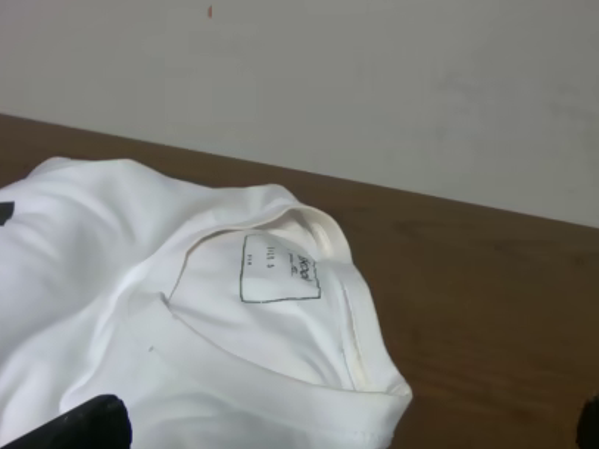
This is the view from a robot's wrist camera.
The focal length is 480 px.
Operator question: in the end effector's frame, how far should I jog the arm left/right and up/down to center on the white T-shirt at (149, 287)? left: 10.1 cm / down: 4.8 cm
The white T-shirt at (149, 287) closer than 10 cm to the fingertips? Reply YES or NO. NO
